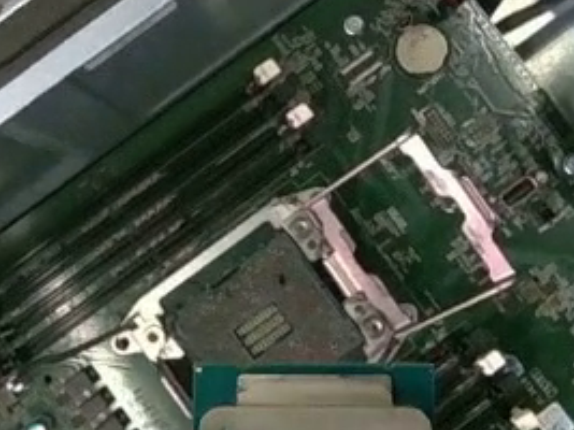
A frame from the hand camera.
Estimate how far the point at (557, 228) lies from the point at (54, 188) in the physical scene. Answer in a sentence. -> I get 7.7 inches.
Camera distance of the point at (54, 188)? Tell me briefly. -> Depth: 12.9 inches.
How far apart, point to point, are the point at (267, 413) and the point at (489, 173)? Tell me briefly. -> Somewhere around 7.9 inches.
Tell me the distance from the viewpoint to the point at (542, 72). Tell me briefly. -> Looks like 13.7 inches.
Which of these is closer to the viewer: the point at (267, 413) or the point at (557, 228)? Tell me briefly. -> Looks like the point at (267, 413).
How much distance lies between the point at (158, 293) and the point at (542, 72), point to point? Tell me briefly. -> Close to 7.0 inches.
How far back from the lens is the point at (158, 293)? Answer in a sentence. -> It's about 13.0 inches away.
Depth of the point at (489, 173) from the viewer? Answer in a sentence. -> The point at (489, 173) sits about 13.1 inches away.
